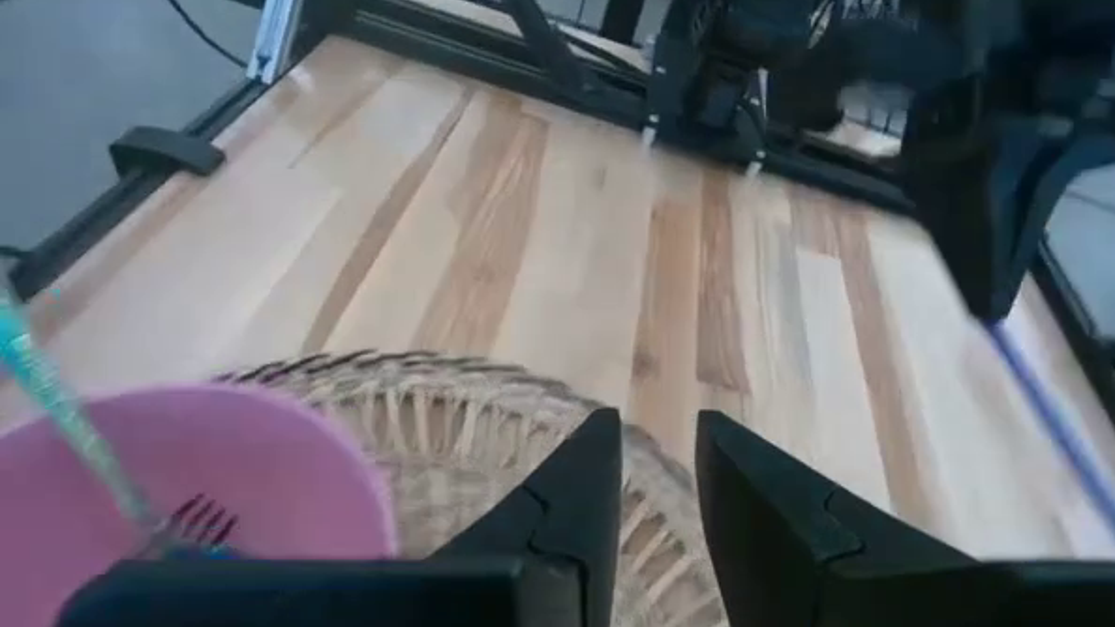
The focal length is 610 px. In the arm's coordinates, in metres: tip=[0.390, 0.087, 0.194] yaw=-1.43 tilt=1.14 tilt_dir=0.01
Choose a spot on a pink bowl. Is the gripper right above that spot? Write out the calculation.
Pink bowl: at (188, 466)
Going straight down, the gripper lands: below the image
Error right in the image ~ -0.136 m
Error up in the image ~ 0.064 m
Image right, in the arm's axes = (cos(yaw), sin(yaw)) = (cos(-1.43), sin(-1.43)) = (0.140, -0.990)
Image up, in the arm's axes = (-sin(yaw), cos(yaw)) = (0.990, 0.140)
Move = error right * image right + error up * image up = -0.136 * (0.140, -0.990) + 0.064 * (0.990, 0.140) = (0.044, 0.144) m
Target = tip + move = (0.390, 0.087) + (0.044, 0.144) = (0.434, 0.231) m
Length of the move = sqrt(0.044**2 + 0.144**2) = 0.151 m
Lined up (within 0.02 m)? 0.151 >= 0.02, so no
